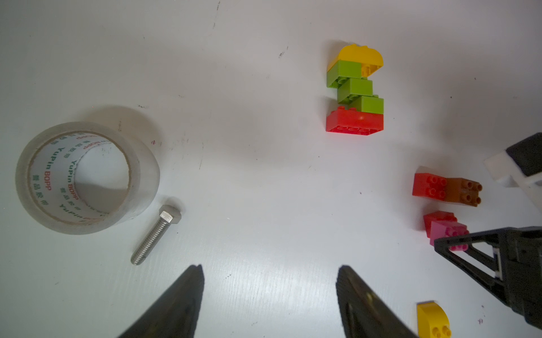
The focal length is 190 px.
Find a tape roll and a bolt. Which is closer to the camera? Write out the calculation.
Tape roll: at (51, 155), depth ≈ 17.5 cm
Bolt: at (170, 214), depth ≈ 20.2 cm
Compare the depths: 17.5 < 20.2
Closer to the camera: tape roll
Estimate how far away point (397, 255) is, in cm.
27.0
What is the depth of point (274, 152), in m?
0.246
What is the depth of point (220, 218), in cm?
23.0
